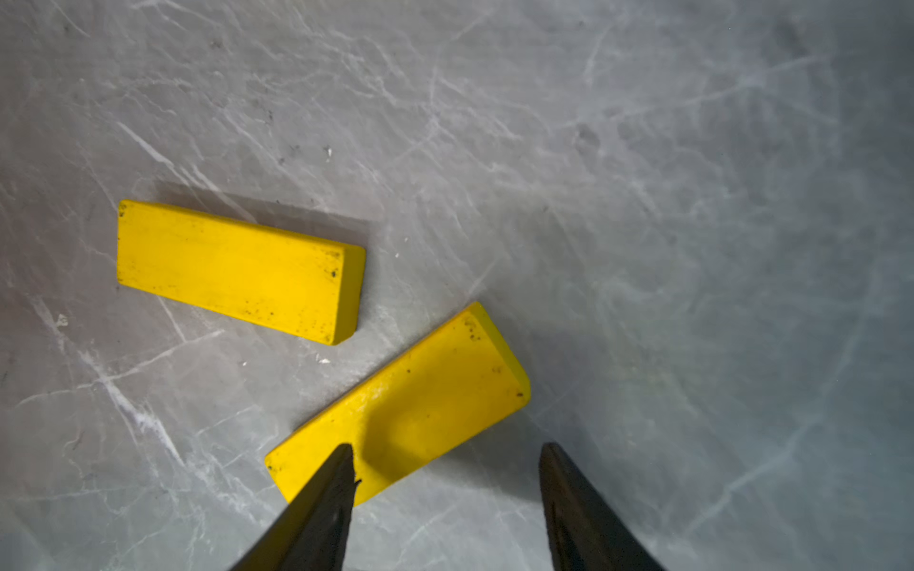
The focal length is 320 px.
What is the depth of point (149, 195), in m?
0.13
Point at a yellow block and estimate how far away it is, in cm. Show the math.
Pixel: (277, 278)
Opposite edges: (227, 314), (247, 222)
Size in pixels = √((247 − 227)² + (314 − 222)²) = 94 px
Actual size ≈ 3.0 cm
Distance from the camera = focal length × actual size / size in pixels = 320 × 3.0 / 94 = 10.2 cm
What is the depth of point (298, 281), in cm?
10.1
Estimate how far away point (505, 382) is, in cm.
9.1
